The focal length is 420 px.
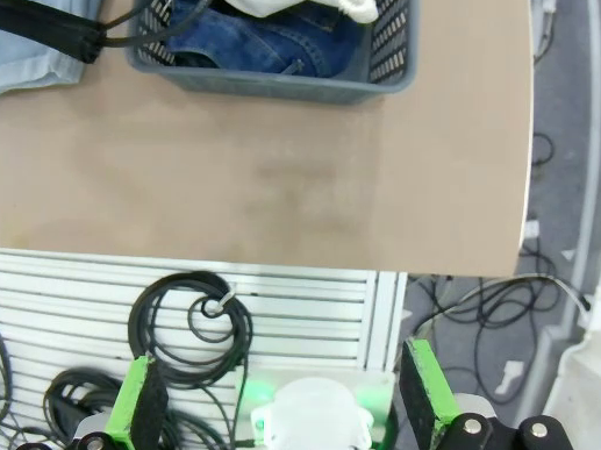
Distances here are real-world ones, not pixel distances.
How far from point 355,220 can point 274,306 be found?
212 millimetres

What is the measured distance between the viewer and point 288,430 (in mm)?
499

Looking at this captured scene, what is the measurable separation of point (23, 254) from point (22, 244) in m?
0.174

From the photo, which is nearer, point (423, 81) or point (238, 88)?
point (238, 88)

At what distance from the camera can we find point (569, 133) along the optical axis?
53.41 inches

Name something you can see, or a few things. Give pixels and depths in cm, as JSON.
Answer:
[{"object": "slatted panel", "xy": [79, 298], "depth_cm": 57.6}]

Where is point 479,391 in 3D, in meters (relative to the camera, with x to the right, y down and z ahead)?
(0.707, 0.645, 1.478)

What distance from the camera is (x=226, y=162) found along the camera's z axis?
0.428m

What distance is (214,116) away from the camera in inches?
16.60

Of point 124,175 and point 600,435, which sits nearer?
point 124,175

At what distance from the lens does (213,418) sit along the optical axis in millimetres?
610

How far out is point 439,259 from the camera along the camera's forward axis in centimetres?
45.5

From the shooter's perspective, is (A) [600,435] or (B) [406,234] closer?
(B) [406,234]

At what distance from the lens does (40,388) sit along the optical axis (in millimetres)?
588

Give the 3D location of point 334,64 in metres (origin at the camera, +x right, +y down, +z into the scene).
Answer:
(0.032, -0.153, 0.384)

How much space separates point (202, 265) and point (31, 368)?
36.4cm

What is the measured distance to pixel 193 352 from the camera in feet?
1.944

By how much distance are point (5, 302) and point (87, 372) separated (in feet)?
0.602
